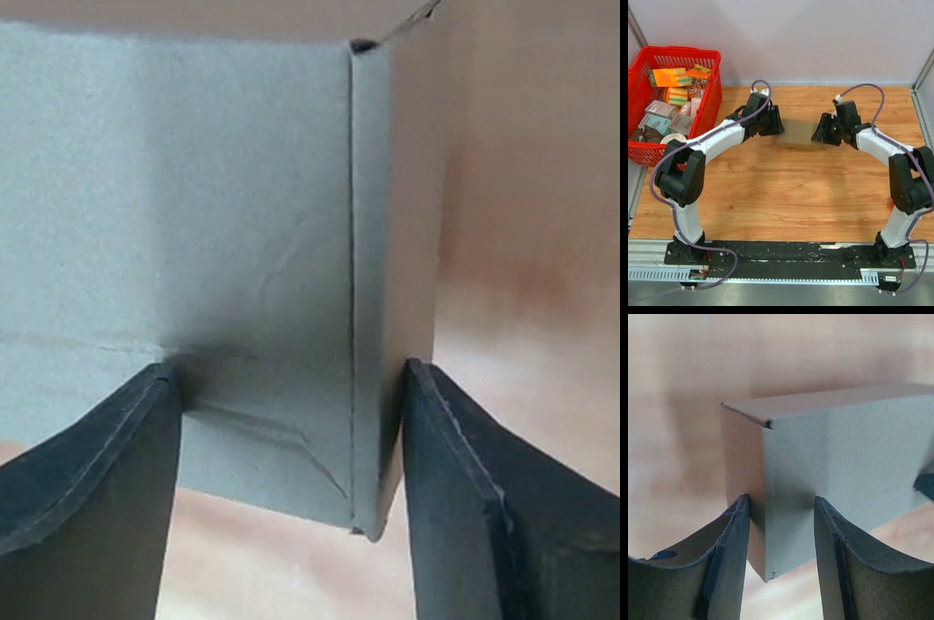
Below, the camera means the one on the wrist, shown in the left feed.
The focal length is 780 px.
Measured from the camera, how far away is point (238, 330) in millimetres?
133

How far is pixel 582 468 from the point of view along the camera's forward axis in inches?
7.74

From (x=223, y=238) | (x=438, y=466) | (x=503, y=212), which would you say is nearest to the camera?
(x=438, y=466)

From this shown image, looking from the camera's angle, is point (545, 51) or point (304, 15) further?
point (545, 51)

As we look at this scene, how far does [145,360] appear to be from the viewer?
0.475ft

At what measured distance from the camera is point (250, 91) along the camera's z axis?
111mm

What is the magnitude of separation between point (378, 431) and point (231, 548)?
142mm

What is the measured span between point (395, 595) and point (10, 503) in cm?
17.3

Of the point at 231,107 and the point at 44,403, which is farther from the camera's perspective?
the point at 44,403

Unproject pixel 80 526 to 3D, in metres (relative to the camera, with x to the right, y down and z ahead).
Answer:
(-0.025, 0.023, 0.082)

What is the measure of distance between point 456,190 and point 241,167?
0.294 ft

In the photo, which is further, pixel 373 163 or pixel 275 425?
pixel 275 425

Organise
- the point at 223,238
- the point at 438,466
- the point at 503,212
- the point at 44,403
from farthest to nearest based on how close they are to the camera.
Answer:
the point at 503,212
the point at 44,403
the point at 223,238
the point at 438,466

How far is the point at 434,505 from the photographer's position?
105mm

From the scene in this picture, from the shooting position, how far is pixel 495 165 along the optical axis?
0.615 feet

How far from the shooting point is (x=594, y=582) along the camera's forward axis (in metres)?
0.05

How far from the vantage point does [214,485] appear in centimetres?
15.3

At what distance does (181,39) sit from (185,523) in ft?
0.63

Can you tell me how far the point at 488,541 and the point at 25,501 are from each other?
0.157 ft

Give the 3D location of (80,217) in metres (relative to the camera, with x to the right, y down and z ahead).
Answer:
(-0.040, -0.016, 0.134)

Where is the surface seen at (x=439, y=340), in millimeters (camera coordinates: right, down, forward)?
(34, 8, 205)

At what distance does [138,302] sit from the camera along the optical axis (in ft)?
0.45

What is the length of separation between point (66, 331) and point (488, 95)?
11.1 centimetres
